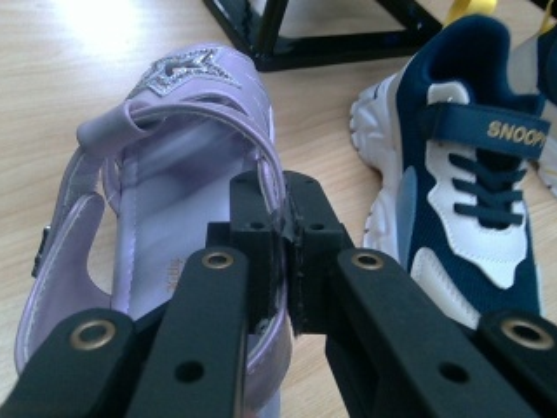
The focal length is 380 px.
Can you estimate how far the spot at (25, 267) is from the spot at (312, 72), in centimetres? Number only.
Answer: 27.4
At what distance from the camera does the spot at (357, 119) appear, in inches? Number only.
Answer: 11.9
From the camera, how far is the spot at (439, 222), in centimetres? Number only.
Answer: 20.7
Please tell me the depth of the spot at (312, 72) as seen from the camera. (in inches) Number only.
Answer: 13.5
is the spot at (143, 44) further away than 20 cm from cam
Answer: yes
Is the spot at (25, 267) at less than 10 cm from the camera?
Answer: no
